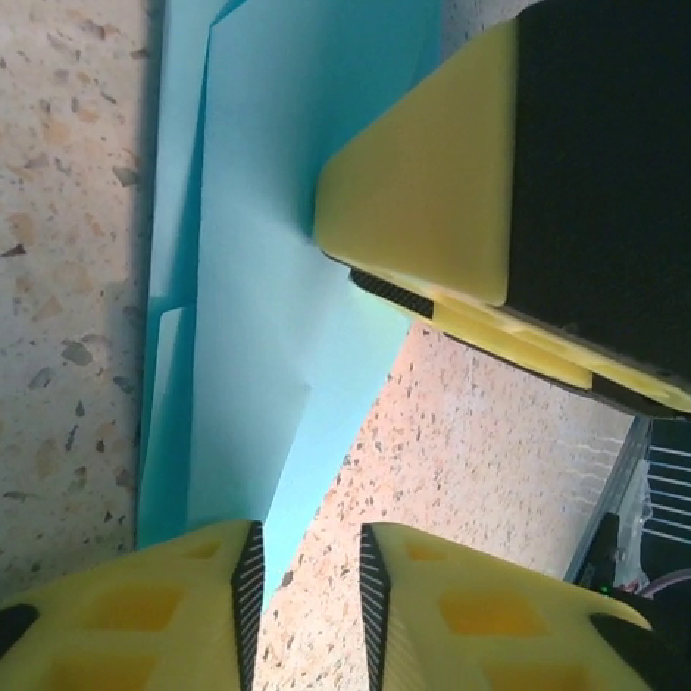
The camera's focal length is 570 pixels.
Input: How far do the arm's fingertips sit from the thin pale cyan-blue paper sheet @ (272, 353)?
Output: 37 mm
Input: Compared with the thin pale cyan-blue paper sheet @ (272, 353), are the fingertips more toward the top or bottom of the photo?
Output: bottom
